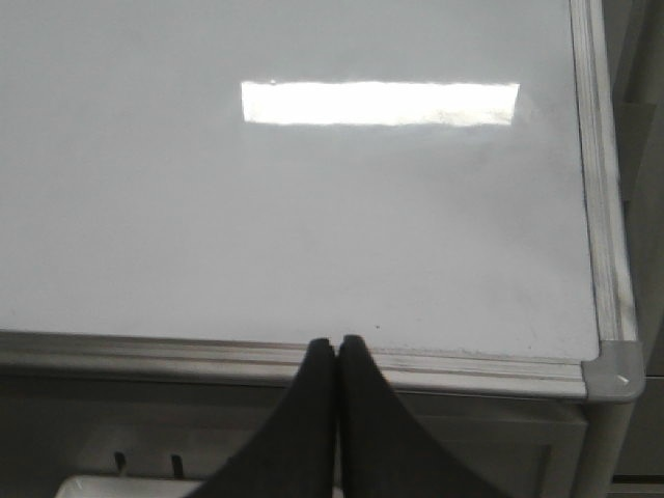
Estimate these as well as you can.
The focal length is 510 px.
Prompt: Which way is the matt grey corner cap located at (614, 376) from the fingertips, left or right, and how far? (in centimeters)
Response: Measured sideways from the fingers, the position of the matt grey corner cap located at (614, 376) is 14.3cm to the right.

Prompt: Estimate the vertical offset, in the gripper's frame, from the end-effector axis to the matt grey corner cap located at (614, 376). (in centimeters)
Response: The up/down offset of the matt grey corner cap located at (614, 376) from the tool axis, in the end effector's frame, is 8.7cm down.

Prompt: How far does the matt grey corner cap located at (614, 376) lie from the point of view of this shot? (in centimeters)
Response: The matt grey corner cap located at (614, 376) has a depth from the camera of 26.2cm.

